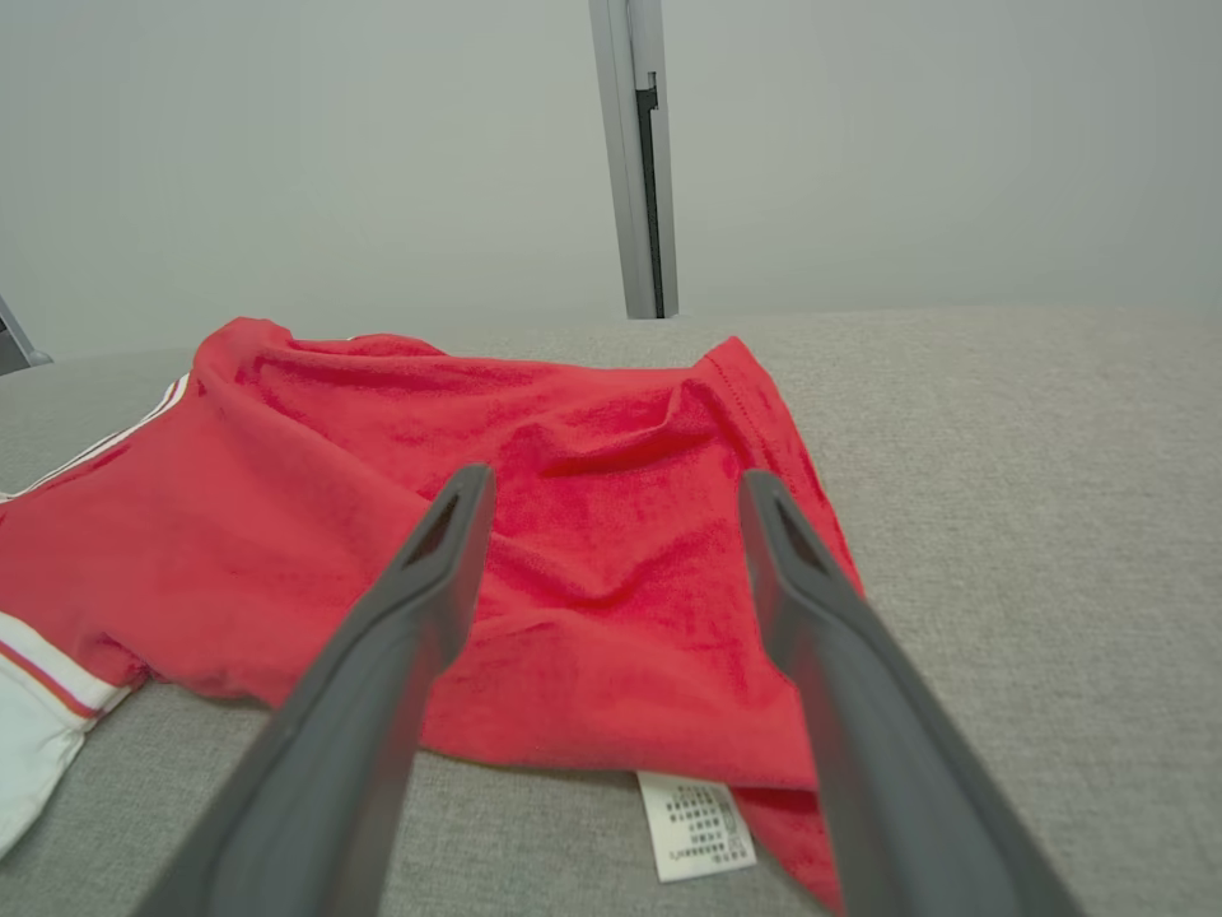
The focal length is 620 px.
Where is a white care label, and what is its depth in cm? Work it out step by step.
Position in the image: (696, 823)
Edges: (650, 829), (738, 810)
Size in pixels = sqrt((738 - 650)**2 + (829 - 810)**2) = 90 px
Actual size ~ 2.4 cm
Depth = focal length * actual size / size in pixels = 620 * 2.4 / 90 = 16.5 cm
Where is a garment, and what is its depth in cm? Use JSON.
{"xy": [364, 510], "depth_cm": 24.3}
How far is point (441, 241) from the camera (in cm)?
74.6
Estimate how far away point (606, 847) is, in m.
0.16
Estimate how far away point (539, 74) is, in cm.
62.5
